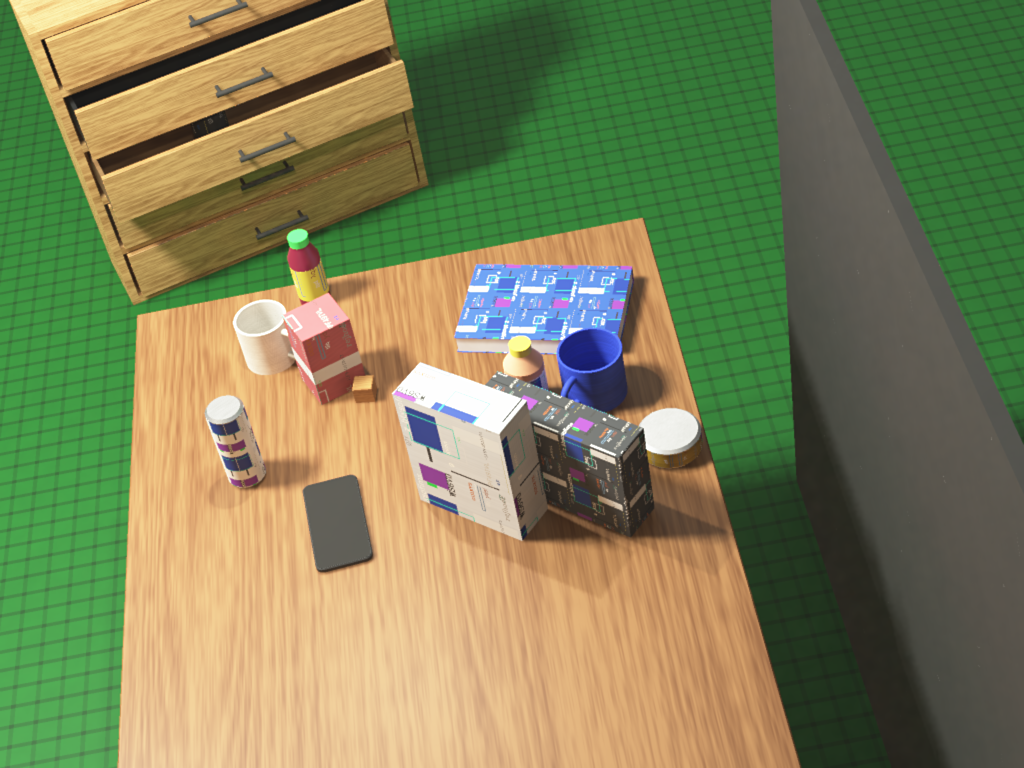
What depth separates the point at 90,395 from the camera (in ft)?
12.086

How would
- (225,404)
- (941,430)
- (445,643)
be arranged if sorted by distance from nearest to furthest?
(941,430)
(445,643)
(225,404)

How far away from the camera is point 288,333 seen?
2.557m

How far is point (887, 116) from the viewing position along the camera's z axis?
12.998ft

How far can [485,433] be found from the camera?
2219 millimetres

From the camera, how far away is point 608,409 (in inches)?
97.86

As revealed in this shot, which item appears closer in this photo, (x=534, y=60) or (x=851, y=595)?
(x=851, y=595)

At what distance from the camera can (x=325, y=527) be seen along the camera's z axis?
7.865ft

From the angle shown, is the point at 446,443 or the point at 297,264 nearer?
the point at 446,443

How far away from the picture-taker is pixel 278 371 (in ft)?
8.664

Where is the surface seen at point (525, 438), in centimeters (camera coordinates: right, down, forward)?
(1.7, 6.8, 226.3)

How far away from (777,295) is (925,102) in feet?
2.285

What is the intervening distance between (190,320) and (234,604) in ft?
1.918

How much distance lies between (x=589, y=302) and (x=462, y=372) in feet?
0.690

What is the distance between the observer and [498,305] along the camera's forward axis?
8.646 ft

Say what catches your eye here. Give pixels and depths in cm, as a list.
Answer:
- book [541, 304]: 262.3 cm
- mug [264, 337]: 259.2 cm

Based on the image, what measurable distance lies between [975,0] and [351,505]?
8.092 feet

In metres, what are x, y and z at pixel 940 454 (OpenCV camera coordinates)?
(0.479, 0.079, 2.020)
